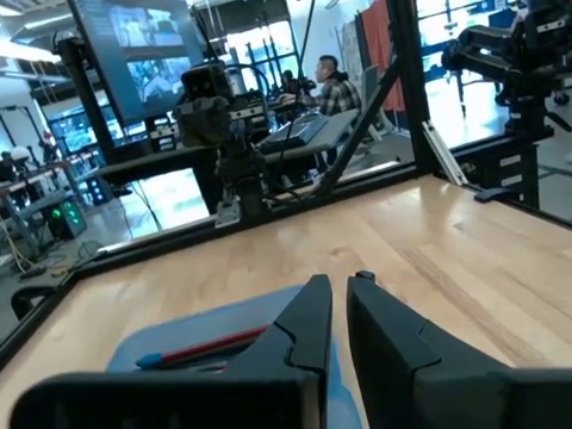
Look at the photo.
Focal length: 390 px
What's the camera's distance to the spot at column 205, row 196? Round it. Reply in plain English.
The camera sees the spot at column 205, row 196 at a depth of 118 cm.

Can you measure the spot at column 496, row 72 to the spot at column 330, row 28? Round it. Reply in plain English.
As the crow flies, the spot at column 496, row 72 to the spot at column 330, row 28 is 373 cm.

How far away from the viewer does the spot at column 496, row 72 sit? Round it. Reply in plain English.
The depth of the spot at column 496, row 72 is 71 cm.

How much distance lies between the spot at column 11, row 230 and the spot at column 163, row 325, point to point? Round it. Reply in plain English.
The distance of the spot at column 11, row 230 from the spot at column 163, row 325 is about 435 cm.

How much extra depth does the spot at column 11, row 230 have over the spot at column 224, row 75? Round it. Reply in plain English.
Taking the spot at column 224, row 75 as the reference, the spot at column 11, row 230 is farther away by 330 cm.

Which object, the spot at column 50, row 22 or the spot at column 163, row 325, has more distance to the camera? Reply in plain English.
Comparing the spot at column 163, row 325 and the spot at column 50, row 22, the more distant object is the spot at column 50, row 22.

